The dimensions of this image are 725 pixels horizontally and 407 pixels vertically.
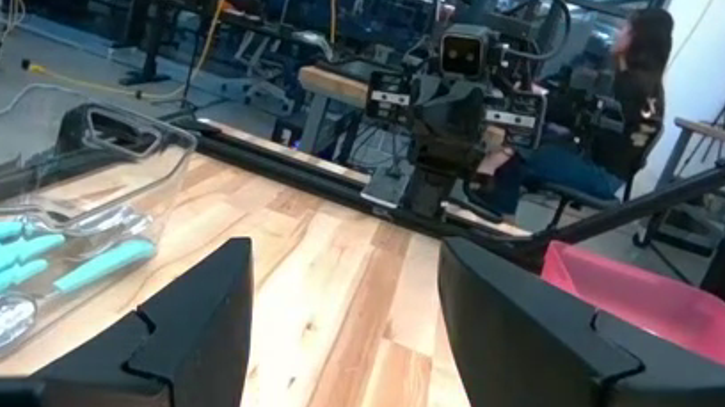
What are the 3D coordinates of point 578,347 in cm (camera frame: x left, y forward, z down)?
(-2.4, 6.9, 1.6)

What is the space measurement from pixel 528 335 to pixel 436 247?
66.9 cm

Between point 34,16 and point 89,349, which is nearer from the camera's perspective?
point 89,349

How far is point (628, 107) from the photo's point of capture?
2.098 metres

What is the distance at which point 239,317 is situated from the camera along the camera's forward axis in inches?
3.51

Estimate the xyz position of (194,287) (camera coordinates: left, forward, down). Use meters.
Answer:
(0.024, 0.081, 0.012)

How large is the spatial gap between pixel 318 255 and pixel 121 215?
214 mm

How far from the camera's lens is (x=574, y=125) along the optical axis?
7.221 ft

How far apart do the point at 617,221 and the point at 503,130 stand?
0.239 metres

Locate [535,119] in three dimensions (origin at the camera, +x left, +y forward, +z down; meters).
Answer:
(-0.168, 0.584, -0.083)

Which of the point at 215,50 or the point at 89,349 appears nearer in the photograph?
the point at 89,349

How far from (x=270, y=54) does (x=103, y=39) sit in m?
1.450

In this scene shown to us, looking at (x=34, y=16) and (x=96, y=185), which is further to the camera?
(x=34, y=16)

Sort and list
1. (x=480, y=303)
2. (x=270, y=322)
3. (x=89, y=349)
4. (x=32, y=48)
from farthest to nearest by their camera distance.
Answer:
(x=32, y=48) > (x=270, y=322) > (x=480, y=303) > (x=89, y=349)

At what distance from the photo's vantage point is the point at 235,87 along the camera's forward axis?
4.672 m

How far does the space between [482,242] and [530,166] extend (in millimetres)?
1789

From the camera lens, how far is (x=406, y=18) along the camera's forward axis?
4.612 m

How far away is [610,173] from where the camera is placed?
2317 millimetres

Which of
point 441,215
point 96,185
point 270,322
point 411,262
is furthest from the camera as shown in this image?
point 441,215

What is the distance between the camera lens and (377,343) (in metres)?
0.483

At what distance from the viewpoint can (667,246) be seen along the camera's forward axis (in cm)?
476.6

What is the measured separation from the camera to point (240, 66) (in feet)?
15.181

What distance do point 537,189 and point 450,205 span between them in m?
1.835
